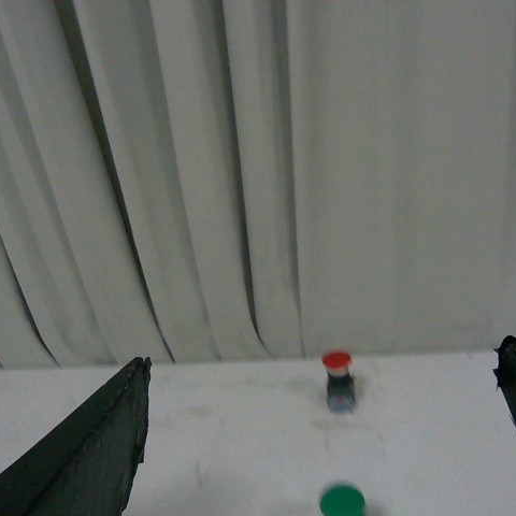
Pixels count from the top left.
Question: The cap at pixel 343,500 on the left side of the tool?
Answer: Nope.

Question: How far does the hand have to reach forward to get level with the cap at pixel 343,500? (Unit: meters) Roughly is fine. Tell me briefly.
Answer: 0.12 meters along the approach axis.

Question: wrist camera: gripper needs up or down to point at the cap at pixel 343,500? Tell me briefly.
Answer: Down, toward the cap at pixel 343,500.

